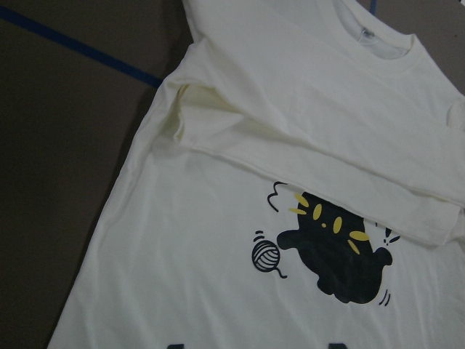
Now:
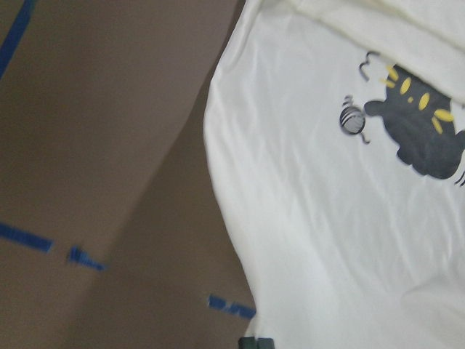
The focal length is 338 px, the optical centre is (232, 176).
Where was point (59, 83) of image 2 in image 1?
out of view
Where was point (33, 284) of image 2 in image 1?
out of view
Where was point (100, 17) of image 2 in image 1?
out of view
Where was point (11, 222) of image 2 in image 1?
out of view
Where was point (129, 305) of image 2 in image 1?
out of view
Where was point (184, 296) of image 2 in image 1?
out of view
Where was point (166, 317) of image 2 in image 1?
out of view
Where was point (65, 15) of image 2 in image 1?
out of view
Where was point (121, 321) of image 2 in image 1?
out of view
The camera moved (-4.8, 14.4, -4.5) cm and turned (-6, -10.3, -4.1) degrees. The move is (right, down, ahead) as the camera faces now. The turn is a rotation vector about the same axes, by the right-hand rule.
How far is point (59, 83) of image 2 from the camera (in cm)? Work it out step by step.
In image 1: out of view, so can't triangulate
Estimated depth ≈ 28.7 cm
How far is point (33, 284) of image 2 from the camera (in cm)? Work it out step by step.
In image 1: out of view, so can't triangulate
Estimated depth ≈ 27.8 cm
